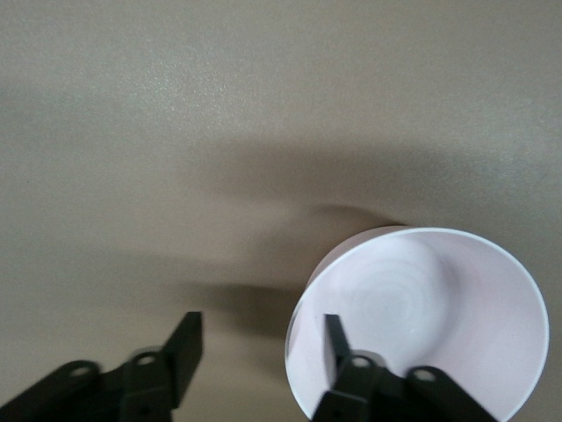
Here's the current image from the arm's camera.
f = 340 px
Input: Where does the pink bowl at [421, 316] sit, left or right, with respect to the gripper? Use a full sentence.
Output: For alignment with the pink bowl at [421, 316], the direction of travel is right.
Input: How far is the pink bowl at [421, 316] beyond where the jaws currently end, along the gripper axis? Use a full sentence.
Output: Moving straight along its axis, the tool tip reaches the level of the pink bowl at [421, 316] after 3.2 centimetres.
